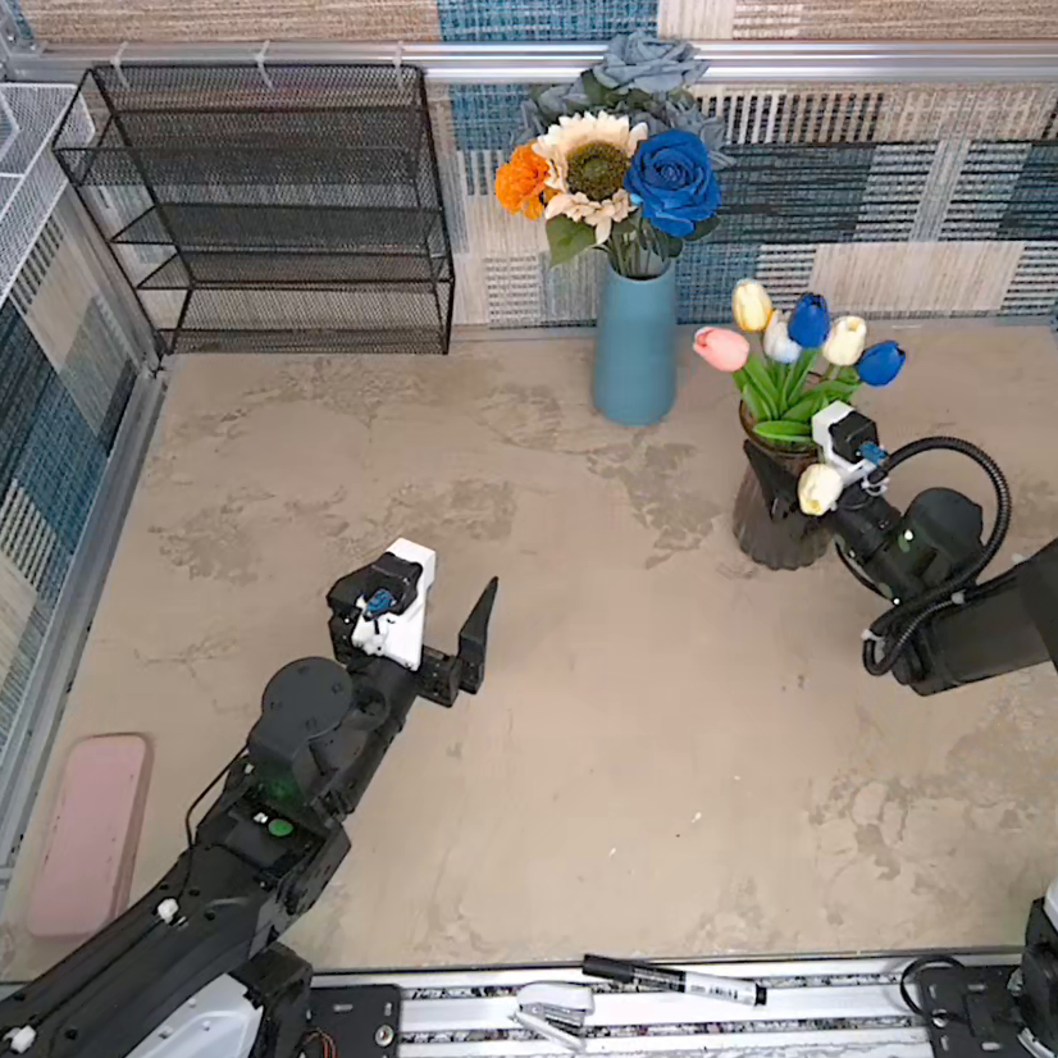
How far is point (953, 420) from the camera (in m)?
1.156
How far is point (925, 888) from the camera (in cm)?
81.9
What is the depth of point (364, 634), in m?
0.714
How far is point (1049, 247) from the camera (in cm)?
120.8
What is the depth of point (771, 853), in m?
0.841
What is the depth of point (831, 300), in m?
1.265
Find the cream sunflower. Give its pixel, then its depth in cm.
(589, 169), 78.0 cm
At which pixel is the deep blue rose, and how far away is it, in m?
(678, 178), 0.706 m
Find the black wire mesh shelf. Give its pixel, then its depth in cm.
(273, 210), 113.0 cm
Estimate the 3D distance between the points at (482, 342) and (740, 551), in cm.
44.0
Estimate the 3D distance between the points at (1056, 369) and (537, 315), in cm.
65.7
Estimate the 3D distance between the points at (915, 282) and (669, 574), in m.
0.534
